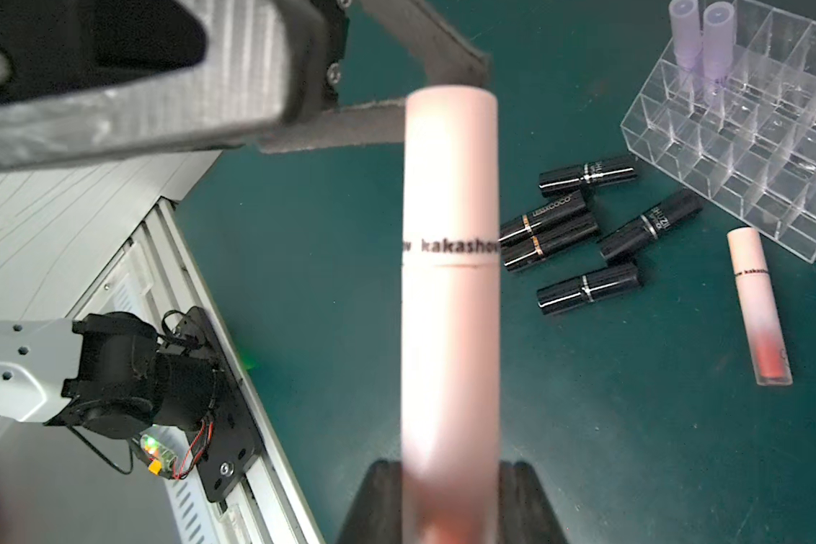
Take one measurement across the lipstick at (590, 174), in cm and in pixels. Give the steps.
True span ≈ 7.6 cm
Opposite edges: (538, 185), (636, 165)
Span in the image = √((636 - 538)² + (185 - 165)²) = 100 px
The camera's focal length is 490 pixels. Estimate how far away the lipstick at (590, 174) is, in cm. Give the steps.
Depth = focal length · true span / span in the image = 490 · 7.6 / 100 = 37.2 cm
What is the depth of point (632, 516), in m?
0.308
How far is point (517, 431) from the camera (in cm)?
36.0
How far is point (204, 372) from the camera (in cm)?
48.9
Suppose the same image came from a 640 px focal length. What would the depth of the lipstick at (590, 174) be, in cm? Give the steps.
Depth = focal length · true span / span in the image = 640 · 7.6 / 100 = 48.6 cm
